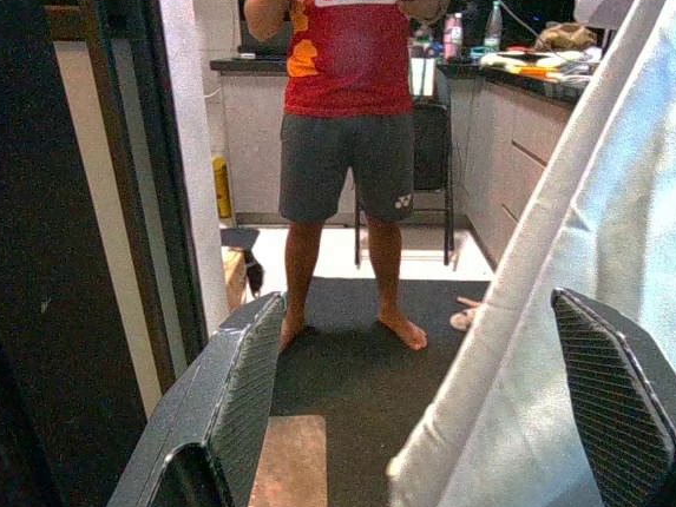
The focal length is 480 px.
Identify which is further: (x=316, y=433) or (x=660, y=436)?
(x=316, y=433)

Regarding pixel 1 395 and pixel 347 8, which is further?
pixel 347 8

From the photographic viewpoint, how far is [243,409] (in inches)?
3.30

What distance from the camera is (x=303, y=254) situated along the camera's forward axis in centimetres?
141.2

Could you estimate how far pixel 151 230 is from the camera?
973 mm

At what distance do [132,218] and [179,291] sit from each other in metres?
0.246

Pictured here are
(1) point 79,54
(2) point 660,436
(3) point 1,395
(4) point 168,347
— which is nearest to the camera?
(2) point 660,436

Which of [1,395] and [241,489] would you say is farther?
[1,395]

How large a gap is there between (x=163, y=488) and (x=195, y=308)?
108.7 centimetres

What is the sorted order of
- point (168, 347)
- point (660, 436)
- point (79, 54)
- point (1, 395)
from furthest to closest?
point (168, 347) → point (79, 54) → point (1, 395) → point (660, 436)

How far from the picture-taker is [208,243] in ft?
3.821

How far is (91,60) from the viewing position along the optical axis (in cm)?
77.9

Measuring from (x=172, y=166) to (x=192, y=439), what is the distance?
3.234 ft

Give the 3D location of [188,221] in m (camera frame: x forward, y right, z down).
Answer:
(1.044, -0.317, -0.069)

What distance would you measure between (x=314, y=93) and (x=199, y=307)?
581 mm

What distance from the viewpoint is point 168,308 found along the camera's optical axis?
3.443ft

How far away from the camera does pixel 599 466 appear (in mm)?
85

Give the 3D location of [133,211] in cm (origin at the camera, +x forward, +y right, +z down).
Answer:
(87.4, -36.2, -7.5)

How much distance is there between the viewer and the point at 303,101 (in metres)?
1.207

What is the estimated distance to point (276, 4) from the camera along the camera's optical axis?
1.119 m

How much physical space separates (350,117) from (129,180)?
1.876ft

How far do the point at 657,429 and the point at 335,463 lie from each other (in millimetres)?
1154

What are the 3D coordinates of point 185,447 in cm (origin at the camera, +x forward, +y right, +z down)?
(6.9, -2.1, 2.7)
